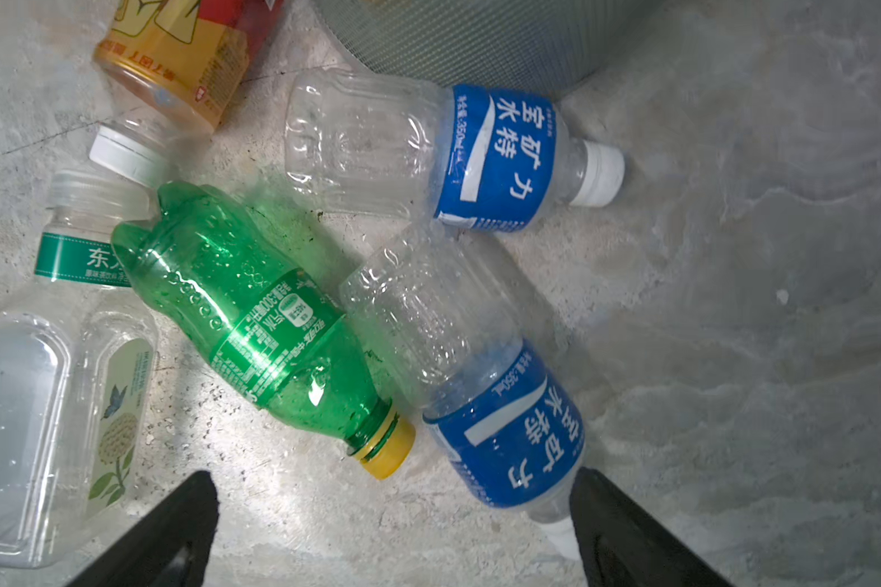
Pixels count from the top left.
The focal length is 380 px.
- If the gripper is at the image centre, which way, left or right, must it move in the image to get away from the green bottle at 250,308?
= right
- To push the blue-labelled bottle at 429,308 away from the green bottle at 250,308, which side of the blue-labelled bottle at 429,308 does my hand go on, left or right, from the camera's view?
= left
